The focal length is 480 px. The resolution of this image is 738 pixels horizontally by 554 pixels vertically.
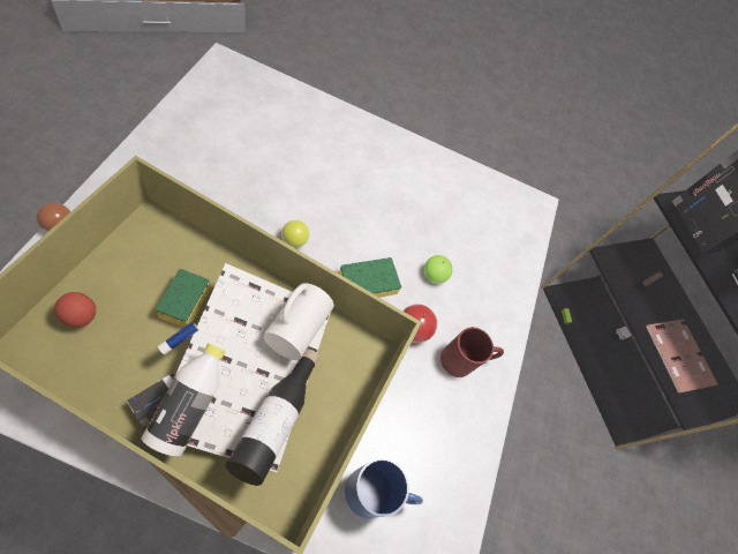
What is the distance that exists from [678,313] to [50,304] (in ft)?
5.805

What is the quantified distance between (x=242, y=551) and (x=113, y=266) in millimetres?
883

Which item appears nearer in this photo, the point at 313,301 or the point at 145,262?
the point at 313,301

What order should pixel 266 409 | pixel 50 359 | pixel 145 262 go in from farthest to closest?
pixel 145 262 > pixel 50 359 > pixel 266 409

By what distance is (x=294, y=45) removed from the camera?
2274 mm

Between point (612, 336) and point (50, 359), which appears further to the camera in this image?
point (612, 336)

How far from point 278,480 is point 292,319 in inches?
10.45

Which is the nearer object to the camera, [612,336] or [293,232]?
[293,232]

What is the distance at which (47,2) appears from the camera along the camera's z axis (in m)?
2.068

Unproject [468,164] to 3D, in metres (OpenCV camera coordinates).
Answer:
(0.251, -0.283, 1.213)

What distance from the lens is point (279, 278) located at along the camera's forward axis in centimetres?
95.5

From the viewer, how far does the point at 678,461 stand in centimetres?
171.3

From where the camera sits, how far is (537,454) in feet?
5.296

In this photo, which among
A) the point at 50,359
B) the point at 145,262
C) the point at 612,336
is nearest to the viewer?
the point at 50,359

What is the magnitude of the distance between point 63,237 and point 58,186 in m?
1.084

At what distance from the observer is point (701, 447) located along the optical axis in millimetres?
1758

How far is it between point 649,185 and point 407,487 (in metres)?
2.232

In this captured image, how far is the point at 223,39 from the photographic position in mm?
2191

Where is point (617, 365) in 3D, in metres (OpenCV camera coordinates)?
(0.944, 0.335, 1.829)

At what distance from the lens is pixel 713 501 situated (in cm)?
167.0

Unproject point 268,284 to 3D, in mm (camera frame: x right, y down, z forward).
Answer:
(-182, 14, 867)

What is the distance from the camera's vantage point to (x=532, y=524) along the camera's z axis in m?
1.506

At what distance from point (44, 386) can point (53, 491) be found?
71.4cm
